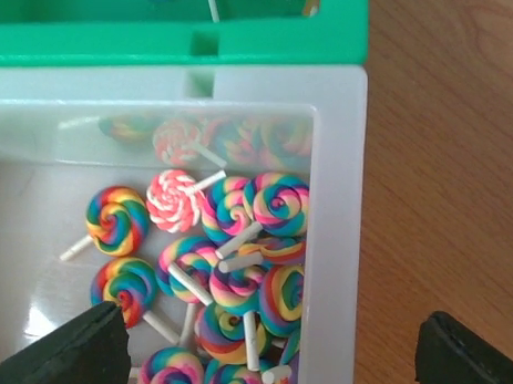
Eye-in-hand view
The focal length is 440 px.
Horizontal alignment with the white bin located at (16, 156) requires moving which way, left or right?
left
From where this photo was taken, how far away is the white bin? [millimeters] A rough figure will do. Number only.
174
